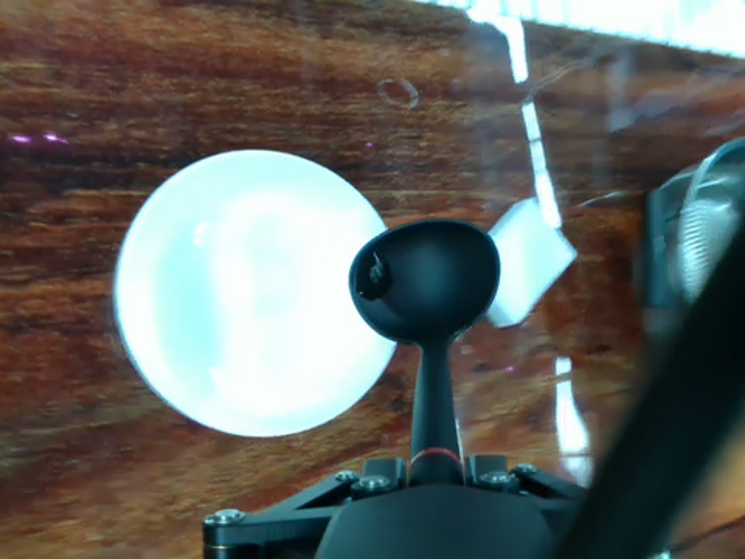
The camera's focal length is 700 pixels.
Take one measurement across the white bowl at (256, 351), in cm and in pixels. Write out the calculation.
Real size ≈ 18.1 cm
Edge pixels: (240, 151), (263, 436)
Size in pixels = √((263 − 240)² + (436 − 151)²) = 286 px
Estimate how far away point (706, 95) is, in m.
0.843
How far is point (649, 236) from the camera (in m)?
0.604
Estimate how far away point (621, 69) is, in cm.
77.1
